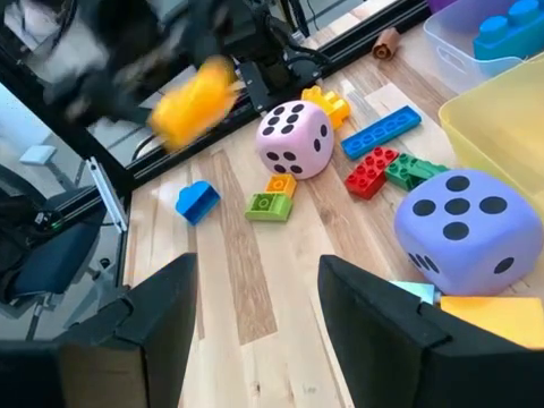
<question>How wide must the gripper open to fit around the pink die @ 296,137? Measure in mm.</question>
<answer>105</answer>
